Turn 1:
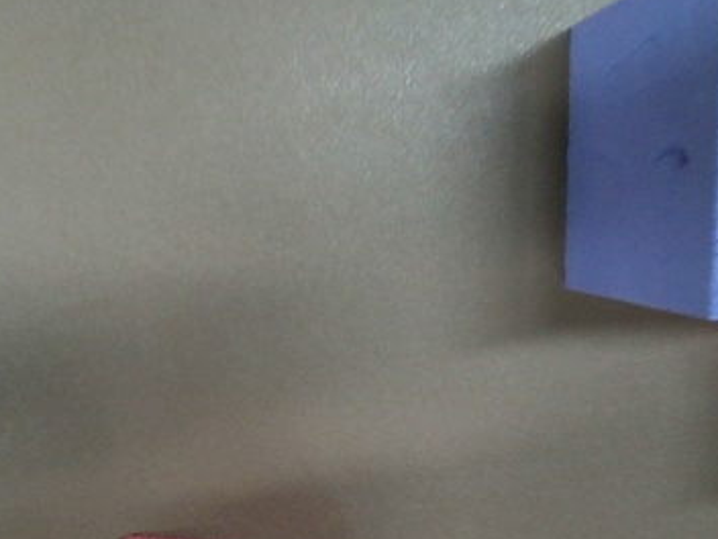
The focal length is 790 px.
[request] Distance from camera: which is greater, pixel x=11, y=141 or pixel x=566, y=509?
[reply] That's pixel x=566, y=509.
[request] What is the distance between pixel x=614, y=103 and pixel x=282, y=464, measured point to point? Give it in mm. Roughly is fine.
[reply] Just about 107 mm.
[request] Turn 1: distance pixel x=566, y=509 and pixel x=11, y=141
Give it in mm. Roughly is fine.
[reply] Best guess: 158 mm.
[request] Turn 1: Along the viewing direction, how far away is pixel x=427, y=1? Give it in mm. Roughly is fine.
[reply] It's roughly 184 mm from the lens.
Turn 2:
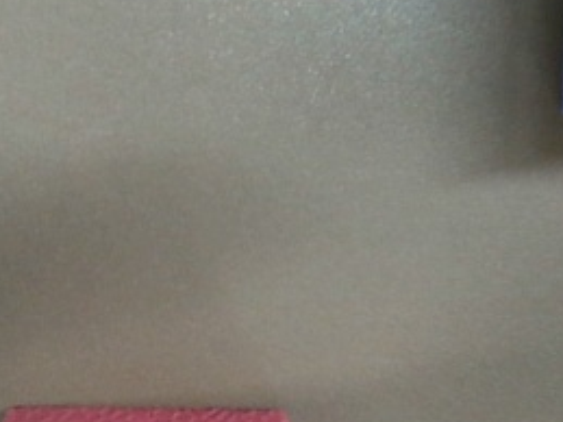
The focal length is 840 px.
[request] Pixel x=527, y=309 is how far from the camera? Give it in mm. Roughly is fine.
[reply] Estimated at 186 mm.
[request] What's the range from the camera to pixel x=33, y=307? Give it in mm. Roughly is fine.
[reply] 168 mm or so.
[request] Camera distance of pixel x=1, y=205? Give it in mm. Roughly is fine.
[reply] I'd estimate 164 mm.
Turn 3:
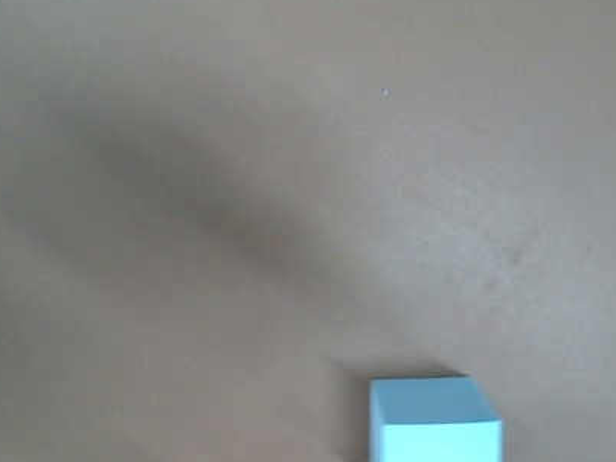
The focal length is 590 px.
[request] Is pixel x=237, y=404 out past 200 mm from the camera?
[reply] Yes.
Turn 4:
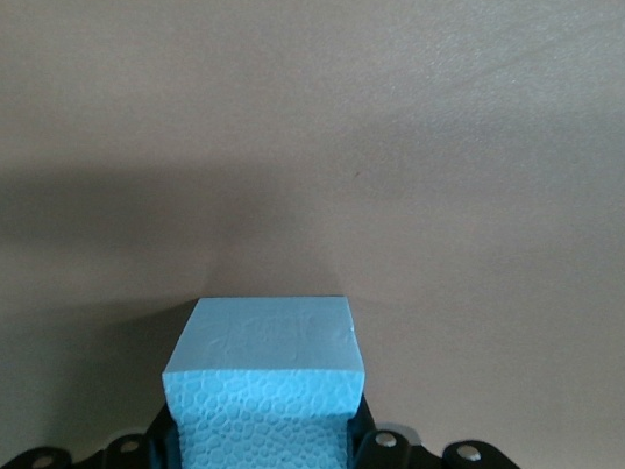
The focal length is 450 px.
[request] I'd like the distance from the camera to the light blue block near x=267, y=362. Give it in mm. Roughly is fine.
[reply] 124 mm, roughly.
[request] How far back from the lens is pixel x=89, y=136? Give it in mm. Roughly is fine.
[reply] About 165 mm.
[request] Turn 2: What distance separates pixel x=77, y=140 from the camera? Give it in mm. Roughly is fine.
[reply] About 165 mm.
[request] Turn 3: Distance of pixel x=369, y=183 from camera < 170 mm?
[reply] No.
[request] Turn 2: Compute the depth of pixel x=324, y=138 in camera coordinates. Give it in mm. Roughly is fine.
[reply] It's 174 mm away.
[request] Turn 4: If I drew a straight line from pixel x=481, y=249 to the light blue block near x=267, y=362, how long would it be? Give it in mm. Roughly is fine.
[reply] Around 102 mm.
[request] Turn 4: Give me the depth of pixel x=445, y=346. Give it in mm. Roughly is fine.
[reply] About 189 mm from the camera.
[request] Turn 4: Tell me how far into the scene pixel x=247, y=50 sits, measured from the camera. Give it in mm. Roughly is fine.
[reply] I'd estimate 161 mm.
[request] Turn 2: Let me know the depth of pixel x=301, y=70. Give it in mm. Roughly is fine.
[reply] It's about 171 mm away.
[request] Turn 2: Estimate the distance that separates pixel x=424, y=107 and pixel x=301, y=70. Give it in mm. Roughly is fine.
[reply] Around 27 mm, point to point.
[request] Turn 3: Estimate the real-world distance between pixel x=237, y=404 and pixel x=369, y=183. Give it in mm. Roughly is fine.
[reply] It comes to 149 mm.
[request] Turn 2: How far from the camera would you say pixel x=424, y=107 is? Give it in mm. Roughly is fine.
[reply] Around 176 mm.
